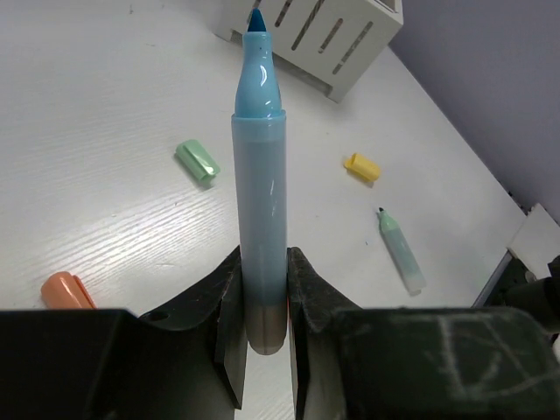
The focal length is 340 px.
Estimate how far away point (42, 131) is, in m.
0.273
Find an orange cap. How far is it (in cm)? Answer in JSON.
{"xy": [63, 292], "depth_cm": 21.5}
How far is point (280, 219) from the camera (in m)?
0.108
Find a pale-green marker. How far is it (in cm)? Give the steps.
Location: (391, 234)
Edges: (379, 207), (419, 292)
Span in pixels = √((419 - 379)² + (292 - 207)²) = 94 px
Physical span ≈ 10.6 cm
Depth = focal length × physical span / span in pixels = 340 × 10.6 / 94 = 38.3 cm
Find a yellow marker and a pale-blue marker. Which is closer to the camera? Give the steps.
Yellow marker: at (359, 165), depth ≈ 41.6 cm
Pale-blue marker: at (259, 117), depth ≈ 9.4 cm
Depths: 9.4 < 41.6
Closer to the camera: pale-blue marker
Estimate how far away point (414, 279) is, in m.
0.383
